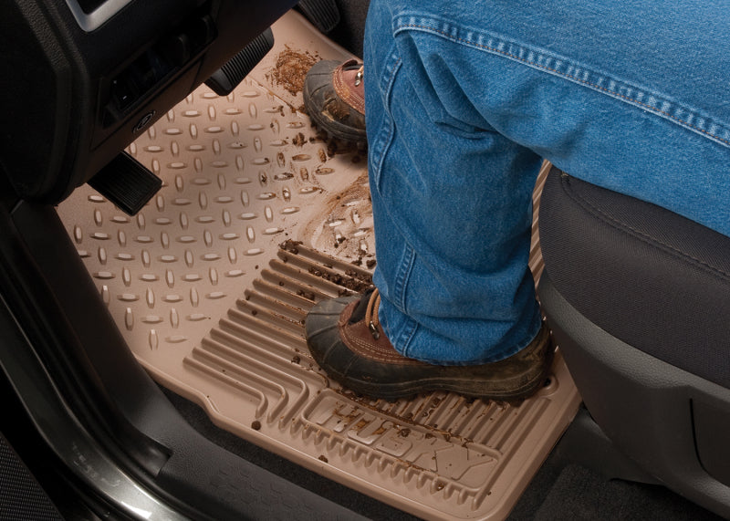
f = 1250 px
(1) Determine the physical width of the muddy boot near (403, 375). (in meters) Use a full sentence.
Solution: The breadth of the muddy boot near (403, 375) is about 0.133 meters.
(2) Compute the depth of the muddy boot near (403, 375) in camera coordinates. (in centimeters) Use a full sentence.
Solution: The distance between the lens and the muddy boot near (403, 375) is 149.5 centimeters.
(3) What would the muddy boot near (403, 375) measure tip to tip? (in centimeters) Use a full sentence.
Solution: The actual length of the muddy boot near (403, 375) is close to 29.0 centimeters.
